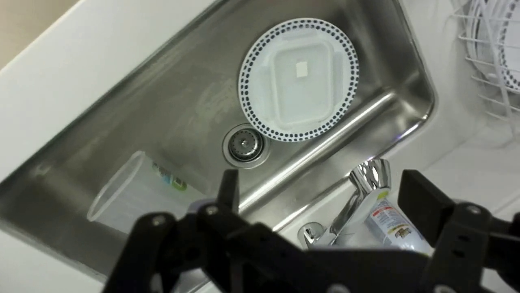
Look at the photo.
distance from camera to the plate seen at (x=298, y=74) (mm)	634
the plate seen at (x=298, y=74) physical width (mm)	271
